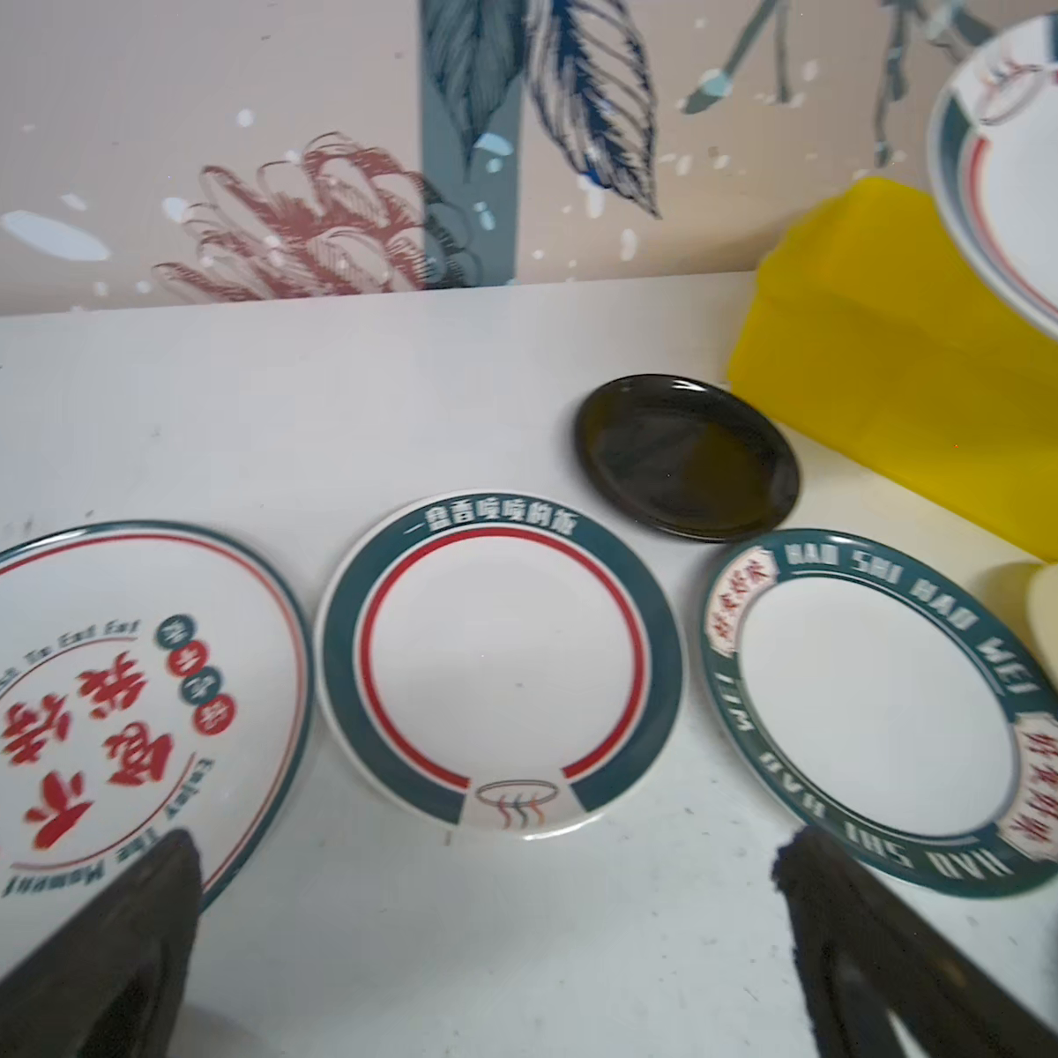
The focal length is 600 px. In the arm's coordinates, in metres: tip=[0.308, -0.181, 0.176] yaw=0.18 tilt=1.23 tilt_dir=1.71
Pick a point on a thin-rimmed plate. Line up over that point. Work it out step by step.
Thin-rimmed plate: pixel (495, 626)
Going straight down, the gripper lands at: (443, 1007)
Gap right in the picture: about 0.022 m
Gap up in the picture: about 0.151 m
Picture right, in the arm's axes = (cos(yaw), sin(yaw)) = (cos(0.18), sin(0.18)) = (0.984, 0.179)
Picture up, in the arm's axes = (-sin(yaw), cos(yaw)) = (-0.179, 0.984)
Move = gap right * picture right + gap up * picture up = 0.022 * (0.984, 0.179) + 0.151 * (-0.179, 0.984) = (-0.005, 0.153) m
Target = tip + move = (0.308, -0.181) + (-0.005, 0.153) = (0.303, -0.028) m
Length of the move = sqrt((-0.005)^2 + 0.153^2) = 0.153 m
Lined up to begin with (within 0.02 m)? 0.153 >= 0.02, so no
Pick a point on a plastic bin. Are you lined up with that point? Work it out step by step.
Plastic bin: pixel (883, 354)
Going straight down, the gripper lands at: (443, 1007)
Gap right in the picture: about 0.271 m
Gap up in the picture: about 0.303 m
Picture right, in the arm's axes = (cos(yaw), sin(yaw)) = (cos(0.18), sin(0.18)) = (0.984, 0.179)
Picture up, in the arm's axes = (-sin(yaw), cos(yaw)) = (-0.179, 0.984)
Move = gap right * picture right + gap up * picture up = 0.271 * (0.984, 0.179) + 0.303 * (-0.179, 0.984) = (0.212, 0.347) m
Target = tip + move = (0.308, -0.181) + (0.212, 0.347) = (0.520, 0.166) m
Length of the move = sqrt(0.212^2 + 0.347^2) = 0.407 m
Lined up (within 0.02 m)? 0.407 >= 0.02, so no
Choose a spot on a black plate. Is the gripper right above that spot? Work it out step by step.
Black plate: pixel (683, 453)
Going straight down, the gripper lands at: (443, 1007)
Gap right in the picture: about 0.155 m
Gap up in the picture: about 0.283 m
Picture right, in the arm's axes = (cos(yaw), sin(yaw)) = (cos(0.18), sin(0.18)) = (0.984, 0.179)
Picture up, in the arm's axes = (-sin(yaw), cos(yaw)) = (-0.179, 0.984)
Move = gap right * picture right + gap up * picture up = 0.155 * (0.984, 0.179) + 0.283 * (-0.179, 0.984) = (0.102, 0.306) m
Target = tip + move = (0.308, -0.181) + (0.102, 0.306) = (0.410, 0.125) m
Length of the move = sqrt(0.102^2 + 0.306^2) = 0.323 m
Lined up (within 0.02 m)? 0.323 >= 0.02, so no
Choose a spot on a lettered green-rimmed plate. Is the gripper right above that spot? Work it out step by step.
Lettered green-rimmed plate: pixel (890, 707)
Going straight down, the gripper lands at: (443, 1007)
Gap right in the picture: about 0.225 m
Gap up in the picture: about 0.113 m
Picture right, in the arm's axes = (cos(yaw), sin(yaw)) = (cos(0.18), sin(0.18)) = (0.984, 0.179)
Picture up, in the arm's axes = (-sin(yaw), cos(yaw)) = (-0.179, 0.984)
Move = gap right * picture right + gap up * picture up = 0.225 * (0.984, 0.179) + 0.113 * (-0.179, 0.984) = (0.201, 0.151) m
Target = tip + move = (0.308, -0.181) + (0.201, 0.151) = (0.509, -0.030) m
Length of the move = sqrt(0.201^2 + 0.151^2) = 0.251 m
Lined up (within 0.02 m)? 0.251 >= 0.02, so no
